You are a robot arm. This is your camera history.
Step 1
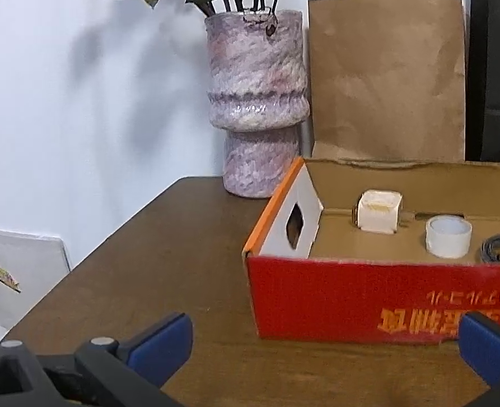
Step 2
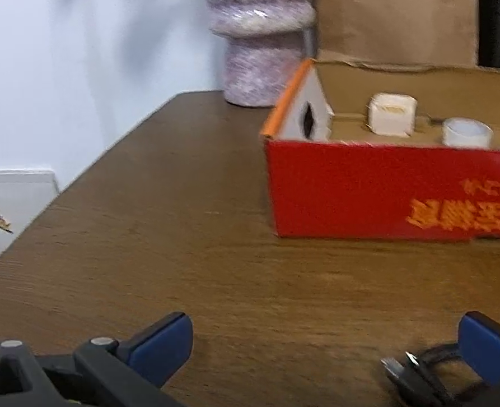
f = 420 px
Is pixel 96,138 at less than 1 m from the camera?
yep
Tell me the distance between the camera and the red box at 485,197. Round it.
0.22 m
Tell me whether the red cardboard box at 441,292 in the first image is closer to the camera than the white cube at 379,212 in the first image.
yep
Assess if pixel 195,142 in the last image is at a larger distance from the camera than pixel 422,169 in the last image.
yep
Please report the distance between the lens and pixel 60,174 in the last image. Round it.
0.82 m
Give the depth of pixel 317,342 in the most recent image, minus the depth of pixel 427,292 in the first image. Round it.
-0.04 m
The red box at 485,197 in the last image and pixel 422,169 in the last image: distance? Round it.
0.05 m
